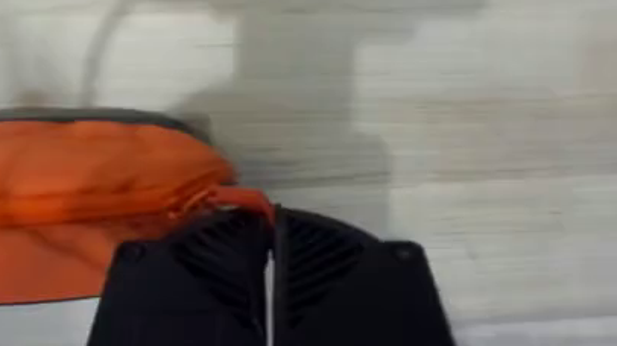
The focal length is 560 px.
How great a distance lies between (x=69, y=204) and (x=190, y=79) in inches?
3.89

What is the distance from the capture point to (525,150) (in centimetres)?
31.7

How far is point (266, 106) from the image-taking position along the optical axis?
288mm

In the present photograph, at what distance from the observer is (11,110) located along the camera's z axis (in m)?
0.267

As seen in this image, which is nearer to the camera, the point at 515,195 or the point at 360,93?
the point at 360,93

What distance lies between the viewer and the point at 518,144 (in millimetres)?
316

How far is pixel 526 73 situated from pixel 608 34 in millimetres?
49

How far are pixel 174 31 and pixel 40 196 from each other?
113mm

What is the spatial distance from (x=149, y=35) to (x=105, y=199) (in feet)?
0.329

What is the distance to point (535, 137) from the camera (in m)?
0.317

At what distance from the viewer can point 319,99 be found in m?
0.292

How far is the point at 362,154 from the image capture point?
0.992 feet

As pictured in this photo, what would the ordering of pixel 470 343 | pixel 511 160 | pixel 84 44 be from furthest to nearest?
pixel 470 343, pixel 511 160, pixel 84 44

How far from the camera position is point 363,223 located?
0.311 metres

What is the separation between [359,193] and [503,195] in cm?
8.3

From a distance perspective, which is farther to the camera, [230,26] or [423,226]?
[423,226]

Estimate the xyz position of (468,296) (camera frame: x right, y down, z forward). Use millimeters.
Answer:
(92, 72, 333)

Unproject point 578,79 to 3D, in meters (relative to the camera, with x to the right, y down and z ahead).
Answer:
(0.145, -0.051, 0.313)

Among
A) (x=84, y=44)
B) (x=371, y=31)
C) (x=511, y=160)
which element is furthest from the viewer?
(x=511, y=160)

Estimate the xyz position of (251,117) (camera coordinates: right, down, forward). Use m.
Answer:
(-0.030, -0.029, 0.288)

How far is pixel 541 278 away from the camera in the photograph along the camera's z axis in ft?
1.108

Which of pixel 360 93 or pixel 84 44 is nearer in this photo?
pixel 84 44

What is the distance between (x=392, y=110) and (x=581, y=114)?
0.106 metres
